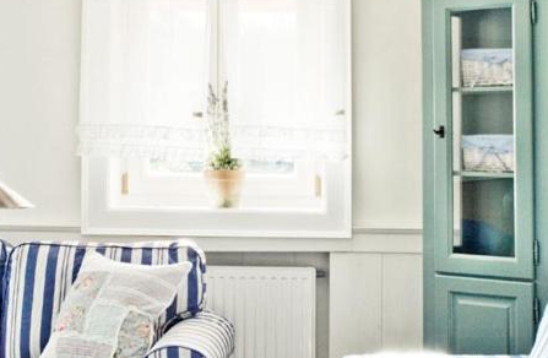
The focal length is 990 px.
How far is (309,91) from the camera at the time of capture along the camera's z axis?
4.12m

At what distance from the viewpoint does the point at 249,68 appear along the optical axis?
4.20 metres

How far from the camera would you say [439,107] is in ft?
12.1

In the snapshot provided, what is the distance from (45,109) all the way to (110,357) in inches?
53.0

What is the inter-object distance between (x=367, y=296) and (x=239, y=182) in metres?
0.71

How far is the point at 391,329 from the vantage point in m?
4.16

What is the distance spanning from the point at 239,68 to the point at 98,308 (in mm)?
1286

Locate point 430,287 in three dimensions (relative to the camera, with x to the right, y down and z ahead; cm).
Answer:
(59, 41, 374)

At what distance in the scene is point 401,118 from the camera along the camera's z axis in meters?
4.18

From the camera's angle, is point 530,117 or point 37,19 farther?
point 37,19

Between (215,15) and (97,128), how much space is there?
2.25 ft

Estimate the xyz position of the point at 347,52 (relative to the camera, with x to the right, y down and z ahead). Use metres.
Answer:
(0.31, -0.53, 4.11)

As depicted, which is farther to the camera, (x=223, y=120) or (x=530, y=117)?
(x=223, y=120)

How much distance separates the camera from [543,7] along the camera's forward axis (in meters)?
3.46

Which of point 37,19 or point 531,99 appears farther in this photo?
point 37,19

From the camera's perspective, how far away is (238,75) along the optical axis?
4.19 meters

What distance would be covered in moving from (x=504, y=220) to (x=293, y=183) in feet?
3.36

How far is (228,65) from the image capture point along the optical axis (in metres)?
4.17

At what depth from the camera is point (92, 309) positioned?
343 centimetres

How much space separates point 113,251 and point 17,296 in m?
0.39

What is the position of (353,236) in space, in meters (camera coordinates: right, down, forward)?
(0.33, 0.24, 4.15)
